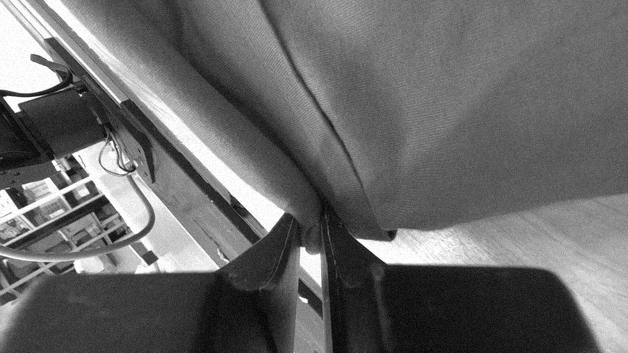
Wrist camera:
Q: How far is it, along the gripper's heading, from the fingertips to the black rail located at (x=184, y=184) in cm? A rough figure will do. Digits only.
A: 10
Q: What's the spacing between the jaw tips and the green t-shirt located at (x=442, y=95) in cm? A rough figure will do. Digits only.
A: 8
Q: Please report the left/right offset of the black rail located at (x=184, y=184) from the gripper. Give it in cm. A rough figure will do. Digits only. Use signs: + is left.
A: 12
